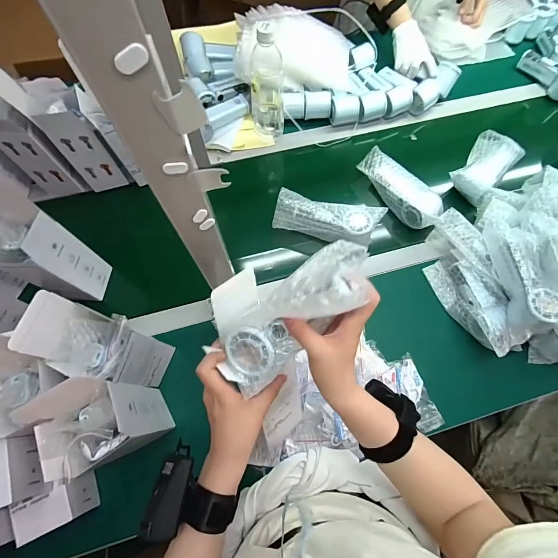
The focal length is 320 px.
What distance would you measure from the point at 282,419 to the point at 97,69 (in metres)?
0.401

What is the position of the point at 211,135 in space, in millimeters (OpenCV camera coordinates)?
(-148, -315, 719)

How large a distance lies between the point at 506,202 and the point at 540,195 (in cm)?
5.5

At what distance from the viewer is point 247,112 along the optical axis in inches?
29.17

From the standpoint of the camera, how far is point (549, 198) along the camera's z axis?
52.7cm

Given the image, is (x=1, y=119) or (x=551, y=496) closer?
(x=1, y=119)

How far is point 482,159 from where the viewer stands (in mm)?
658

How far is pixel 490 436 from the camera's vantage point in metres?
0.761

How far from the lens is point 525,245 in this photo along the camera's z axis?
1.702 ft

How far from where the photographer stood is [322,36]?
736mm

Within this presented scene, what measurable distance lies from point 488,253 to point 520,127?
56.2cm

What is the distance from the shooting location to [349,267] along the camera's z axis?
0.976ft

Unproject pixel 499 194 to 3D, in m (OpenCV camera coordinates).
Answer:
(0.434, -0.165, 0.609)

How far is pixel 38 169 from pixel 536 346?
3.222 ft

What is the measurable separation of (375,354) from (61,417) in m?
0.455

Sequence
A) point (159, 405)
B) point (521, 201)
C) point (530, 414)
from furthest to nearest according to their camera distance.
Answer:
1. point (530, 414)
2. point (521, 201)
3. point (159, 405)

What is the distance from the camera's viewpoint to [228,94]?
749 millimetres

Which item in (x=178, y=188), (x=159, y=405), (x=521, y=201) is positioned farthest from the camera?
(x=521, y=201)

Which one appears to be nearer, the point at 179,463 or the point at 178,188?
the point at 178,188

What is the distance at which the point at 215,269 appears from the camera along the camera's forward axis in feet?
1.292

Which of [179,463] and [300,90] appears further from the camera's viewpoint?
[300,90]

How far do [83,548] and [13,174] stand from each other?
26.88 inches

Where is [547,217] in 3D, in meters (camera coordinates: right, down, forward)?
(0.466, -0.106, 0.532)
